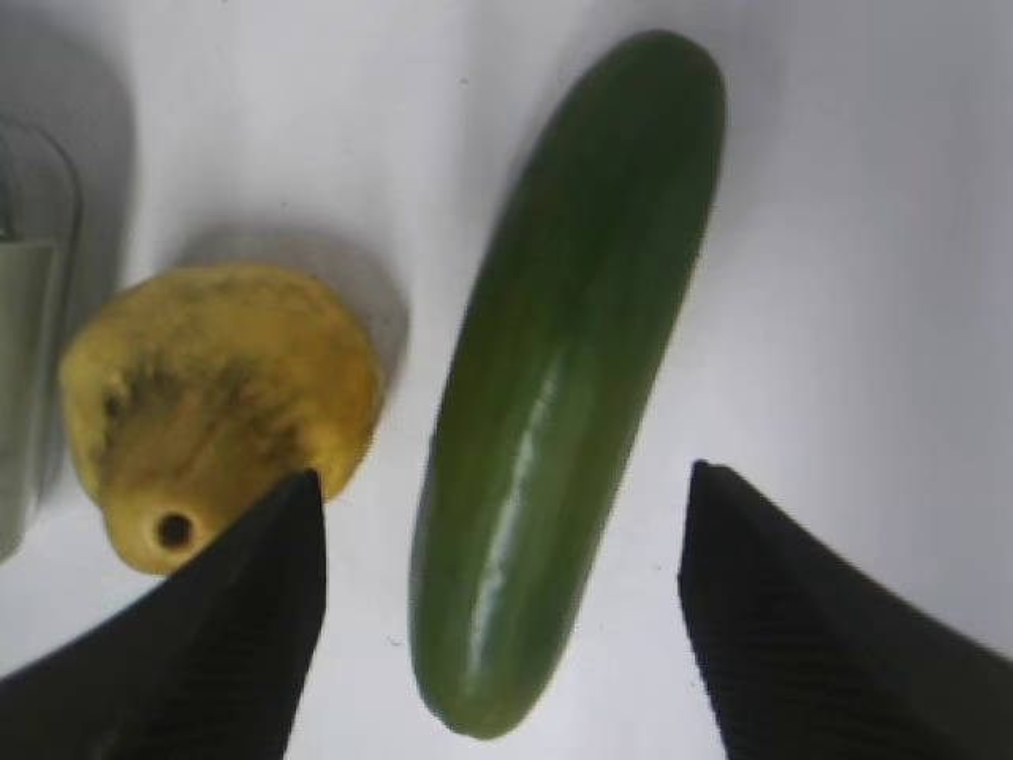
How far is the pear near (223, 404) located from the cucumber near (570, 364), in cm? 7.4
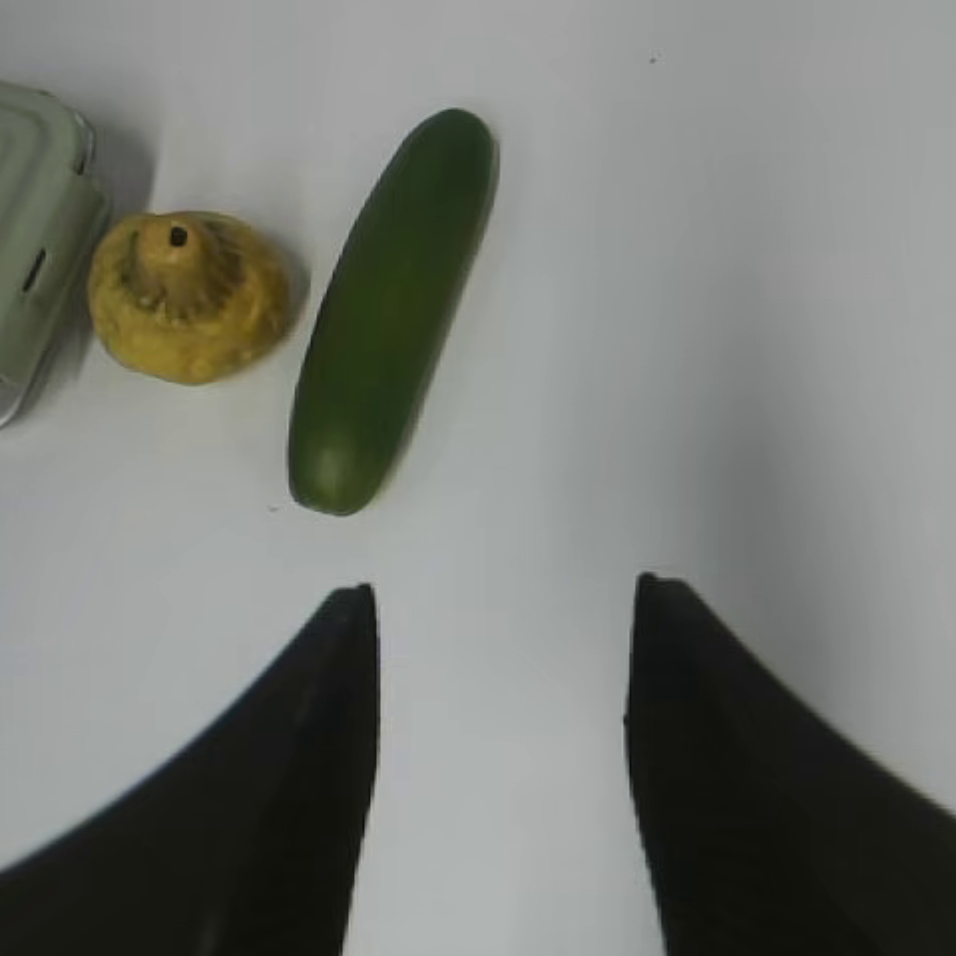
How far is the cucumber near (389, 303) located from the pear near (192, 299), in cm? 7.2
